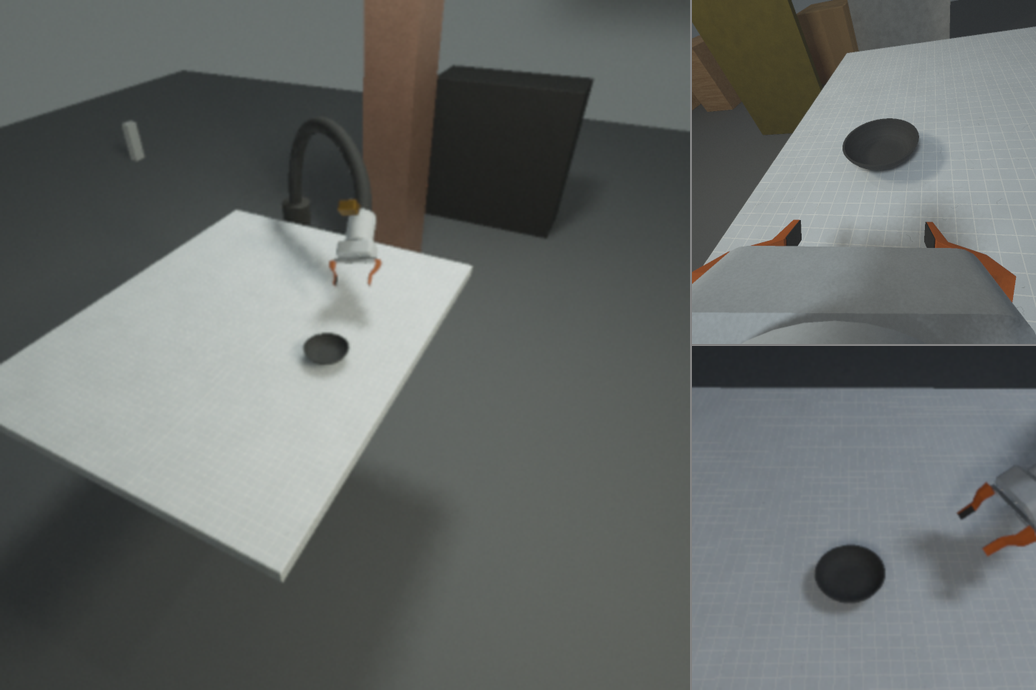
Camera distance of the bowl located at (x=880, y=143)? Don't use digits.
Three hundred thirty-five millimetres.
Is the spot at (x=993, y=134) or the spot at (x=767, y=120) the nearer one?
The spot at (x=993, y=134).
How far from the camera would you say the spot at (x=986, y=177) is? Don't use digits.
Two hundred fifty-six millimetres.
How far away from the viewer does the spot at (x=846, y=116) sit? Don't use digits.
Four hundred twenty millimetres.
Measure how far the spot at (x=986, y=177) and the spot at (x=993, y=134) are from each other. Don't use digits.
Eighty millimetres.
